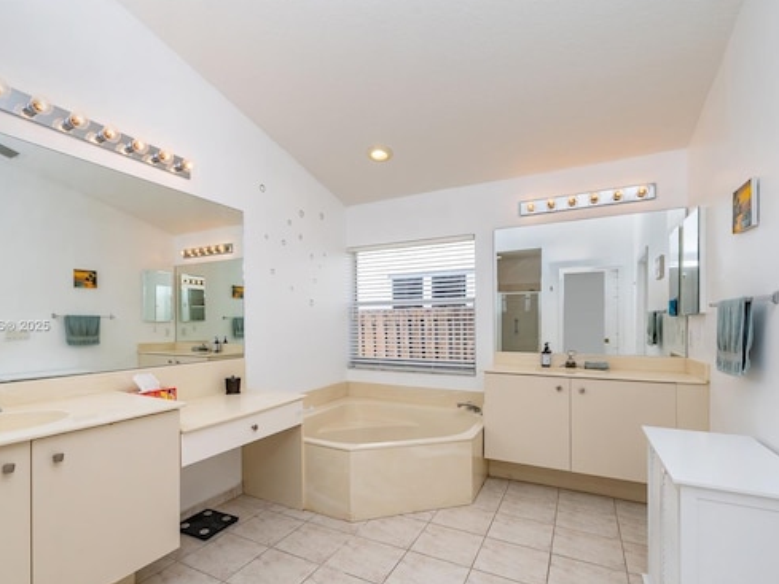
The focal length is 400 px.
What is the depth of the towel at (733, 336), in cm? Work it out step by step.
Opposite edges: (733, 298), (733, 375)
Physical size ≈ 31.6 cm
Size in the image = 375 - 298 = 77 px
Distance from the camera = focal length · physical size / size in the image = 400 · 31.6 / 77 = 164.2 cm
